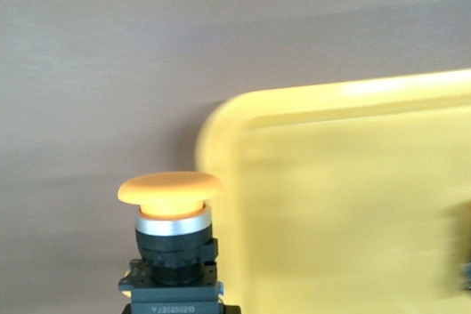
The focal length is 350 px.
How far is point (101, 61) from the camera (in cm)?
21.3
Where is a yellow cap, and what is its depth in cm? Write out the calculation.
Pixel: (174, 195)
Edge pixels: (117, 195), (214, 195)
Apparent size = 214 - 117 = 97 px
Actual size ≈ 3.5 cm
Distance = focal length * actual size / apparent size = 350 * 3.5 / 97 = 12.6 cm
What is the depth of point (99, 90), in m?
0.22
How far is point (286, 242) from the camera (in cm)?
25.5
